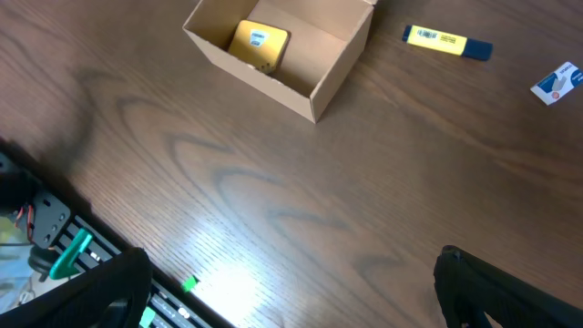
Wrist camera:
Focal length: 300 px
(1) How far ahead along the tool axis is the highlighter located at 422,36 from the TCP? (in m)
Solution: 0.376
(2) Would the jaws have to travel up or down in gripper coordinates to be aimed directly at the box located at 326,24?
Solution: up
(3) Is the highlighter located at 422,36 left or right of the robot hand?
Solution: right
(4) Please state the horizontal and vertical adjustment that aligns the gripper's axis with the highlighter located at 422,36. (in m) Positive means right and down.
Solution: (0.184, -0.061)
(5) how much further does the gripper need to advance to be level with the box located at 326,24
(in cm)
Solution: 39.5
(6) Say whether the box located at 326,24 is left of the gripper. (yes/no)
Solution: no
